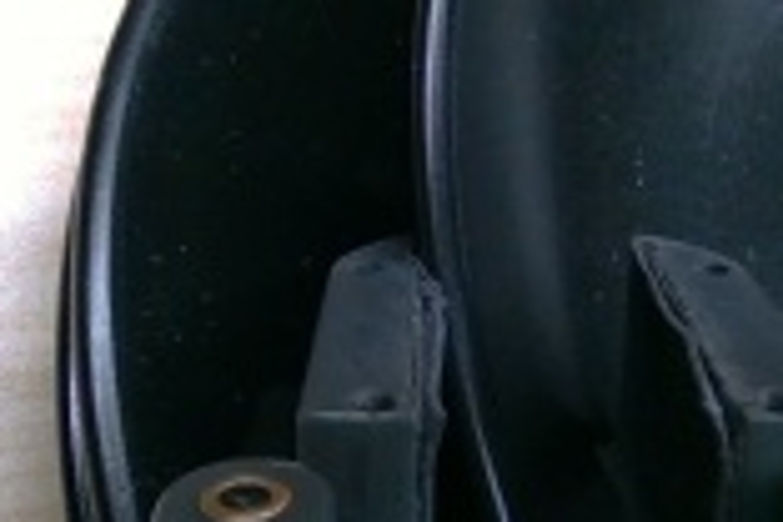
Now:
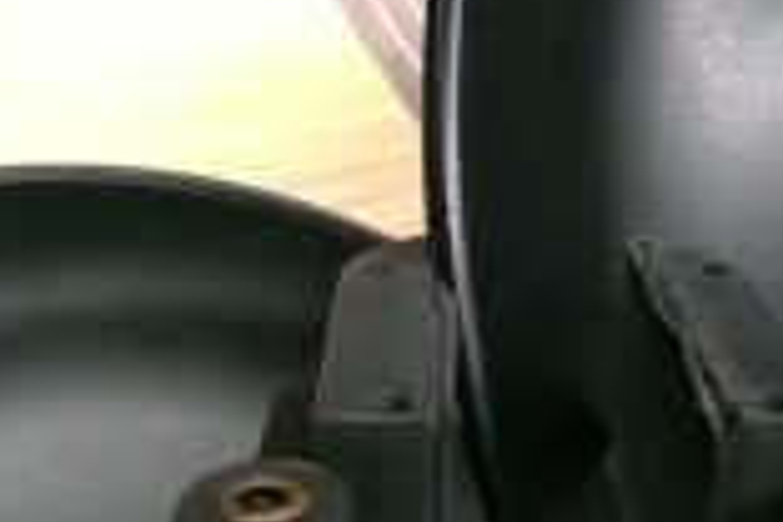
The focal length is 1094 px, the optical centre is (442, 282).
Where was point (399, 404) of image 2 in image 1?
on the gripper
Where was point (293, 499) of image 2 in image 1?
on the gripper
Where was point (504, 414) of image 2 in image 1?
on the gripper
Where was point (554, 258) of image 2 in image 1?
moved
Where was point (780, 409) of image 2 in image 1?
on the gripper
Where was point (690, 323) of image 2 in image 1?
on the gripper
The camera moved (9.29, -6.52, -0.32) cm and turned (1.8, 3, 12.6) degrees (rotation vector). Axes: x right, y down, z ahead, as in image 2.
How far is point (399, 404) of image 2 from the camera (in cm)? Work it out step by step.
Same point in image 1: it moves with the camera, so can't triangulate
Estimated depth ≈ 8.1 cm
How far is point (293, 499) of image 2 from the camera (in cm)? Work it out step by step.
Same point in image 1: it moves with the camera, so can't triangulate
Estimated depth ≈ 7.2 cm
